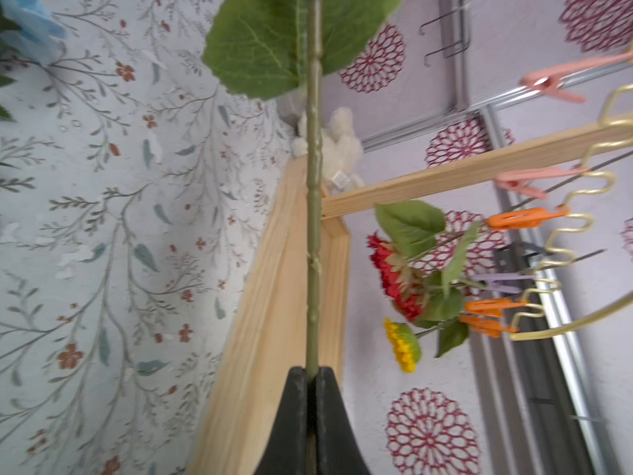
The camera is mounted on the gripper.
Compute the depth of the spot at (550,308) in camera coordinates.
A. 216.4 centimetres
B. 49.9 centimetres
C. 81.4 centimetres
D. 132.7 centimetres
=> B.
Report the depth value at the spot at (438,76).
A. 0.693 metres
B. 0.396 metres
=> A.
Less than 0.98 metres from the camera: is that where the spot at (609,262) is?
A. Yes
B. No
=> A.
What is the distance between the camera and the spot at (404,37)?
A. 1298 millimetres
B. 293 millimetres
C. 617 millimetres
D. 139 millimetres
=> C.
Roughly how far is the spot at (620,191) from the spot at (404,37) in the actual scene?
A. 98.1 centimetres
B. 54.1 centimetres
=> B.
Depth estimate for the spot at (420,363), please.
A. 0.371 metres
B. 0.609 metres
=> B.
